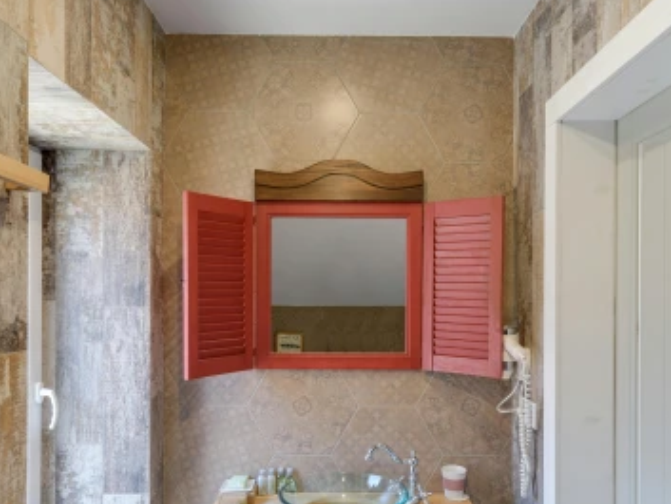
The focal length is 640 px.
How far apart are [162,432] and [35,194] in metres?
0.97

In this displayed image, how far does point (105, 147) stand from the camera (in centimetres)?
224

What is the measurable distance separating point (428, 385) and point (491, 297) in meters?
0.47

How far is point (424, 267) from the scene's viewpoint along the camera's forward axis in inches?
96.5

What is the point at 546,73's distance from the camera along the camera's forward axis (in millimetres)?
2146

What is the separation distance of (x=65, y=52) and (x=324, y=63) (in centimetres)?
114

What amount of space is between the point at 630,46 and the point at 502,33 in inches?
43.5

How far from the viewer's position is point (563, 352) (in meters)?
1.94

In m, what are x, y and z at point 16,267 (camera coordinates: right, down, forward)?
(-0.66, 0.04, 1.32)

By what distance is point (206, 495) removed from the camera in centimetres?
241

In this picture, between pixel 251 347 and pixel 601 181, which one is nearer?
pixel 601 181

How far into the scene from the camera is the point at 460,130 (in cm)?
254

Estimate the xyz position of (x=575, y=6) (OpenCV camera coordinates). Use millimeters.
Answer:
(690, -696, 1882)

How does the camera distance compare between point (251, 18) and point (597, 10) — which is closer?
point (597, 10)

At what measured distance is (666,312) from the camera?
1770 millimetres

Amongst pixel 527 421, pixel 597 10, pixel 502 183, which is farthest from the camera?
pixel 502 183

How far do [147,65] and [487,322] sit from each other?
1.50m

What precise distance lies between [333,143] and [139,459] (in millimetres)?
1372

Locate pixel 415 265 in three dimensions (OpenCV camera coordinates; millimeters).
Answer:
(311, 59, 2465)

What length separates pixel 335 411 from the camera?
245cm

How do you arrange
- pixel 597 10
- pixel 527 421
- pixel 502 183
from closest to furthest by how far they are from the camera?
pixel 597 10
pixel 527 421
pixel 502 183

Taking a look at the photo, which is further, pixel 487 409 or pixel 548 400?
pixel 487 409

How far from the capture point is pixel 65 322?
7.28 feet
